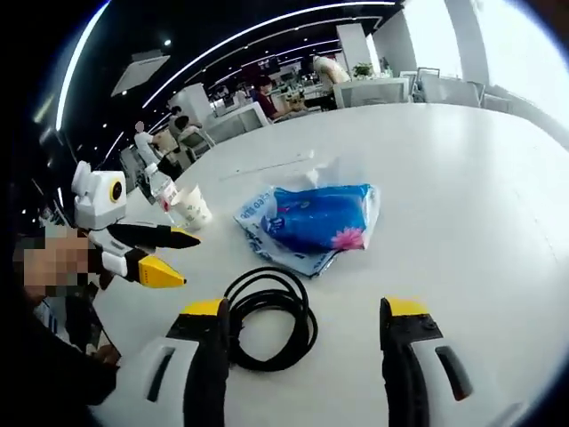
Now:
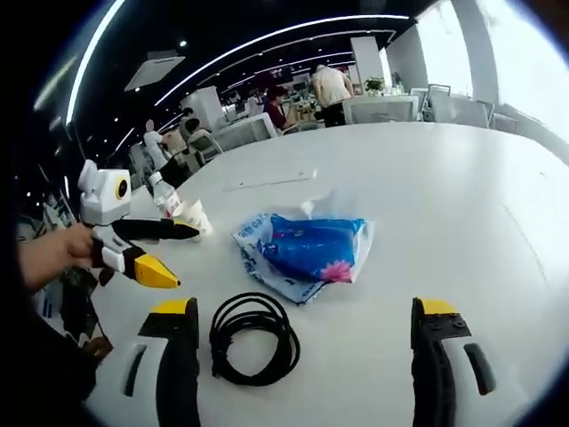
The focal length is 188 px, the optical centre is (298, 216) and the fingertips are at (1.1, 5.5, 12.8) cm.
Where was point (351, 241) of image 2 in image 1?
[360, 206]
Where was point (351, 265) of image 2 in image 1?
[362, 230]
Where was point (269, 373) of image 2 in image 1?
[286, 355]
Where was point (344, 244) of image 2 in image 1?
[353, 210]
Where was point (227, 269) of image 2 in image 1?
[231, 251]
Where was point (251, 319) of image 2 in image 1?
[264, 299]
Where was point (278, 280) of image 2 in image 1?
[287, 256]
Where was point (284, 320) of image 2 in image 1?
[302, 300]
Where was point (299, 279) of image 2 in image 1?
[308, 253]
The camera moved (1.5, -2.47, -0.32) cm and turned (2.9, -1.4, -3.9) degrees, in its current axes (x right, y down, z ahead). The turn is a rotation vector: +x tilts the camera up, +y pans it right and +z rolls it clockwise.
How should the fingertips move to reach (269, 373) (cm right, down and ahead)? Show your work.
Same point in image 1: (286, 355)
Lens distortion: too large to triangulate
Depth ≈ 14.8 cm
Right of the camera ≈ -3.1 cm
Down from the camera ≈ 17.0 cm
From the fingertips = (right, down, depth) - fingertips = (-3.1, 17.0, 14.8) - (1.1, 5.5, 12.8) = (-4.2, 11.5, 2.0) cm
Between the fingers? no
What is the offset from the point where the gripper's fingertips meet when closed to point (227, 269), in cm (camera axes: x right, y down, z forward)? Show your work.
Same point in image 1: (231, 251)
Lens distortion: too large to triangulate
Depth ≈ 30.8 cm
Right of the camera ≈ -12.7 cm
Down from the camera ≈ 9.4 cm
From the fingertips = (right, down, depth) - fingertips = (-12.7, 9.4, 30.8) - (1.1, 5.5, 12.8) = (-13.8, 3.9, 18.0) cm
Between the fingers? no
